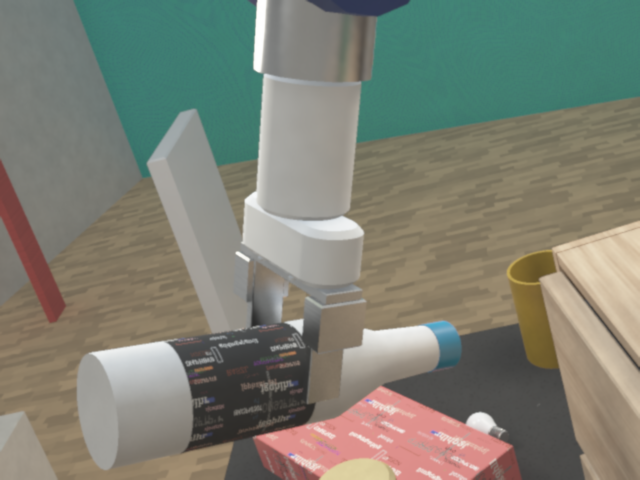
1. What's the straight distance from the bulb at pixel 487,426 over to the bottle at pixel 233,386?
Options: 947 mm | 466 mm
466 mm
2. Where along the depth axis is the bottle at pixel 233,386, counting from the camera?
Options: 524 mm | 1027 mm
524 mm
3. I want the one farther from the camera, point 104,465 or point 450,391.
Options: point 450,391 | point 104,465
point 450,391
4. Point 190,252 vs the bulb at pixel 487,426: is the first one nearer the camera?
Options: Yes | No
No
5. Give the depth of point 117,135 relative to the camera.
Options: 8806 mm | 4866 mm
4866 mm
